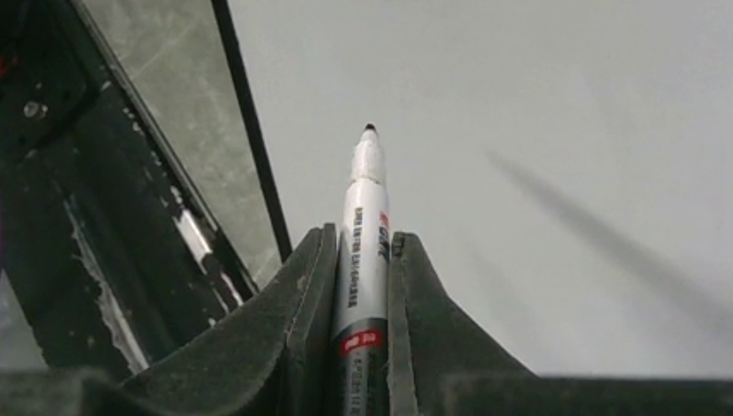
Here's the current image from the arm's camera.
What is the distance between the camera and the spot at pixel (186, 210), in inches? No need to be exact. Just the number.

16

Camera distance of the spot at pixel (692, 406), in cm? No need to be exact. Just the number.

3

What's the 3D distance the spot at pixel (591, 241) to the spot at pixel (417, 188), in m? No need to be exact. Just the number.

0.06

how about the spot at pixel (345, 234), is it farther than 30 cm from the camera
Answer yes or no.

no

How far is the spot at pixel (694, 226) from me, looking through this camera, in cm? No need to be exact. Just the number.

22

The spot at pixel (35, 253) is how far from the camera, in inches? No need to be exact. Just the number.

18

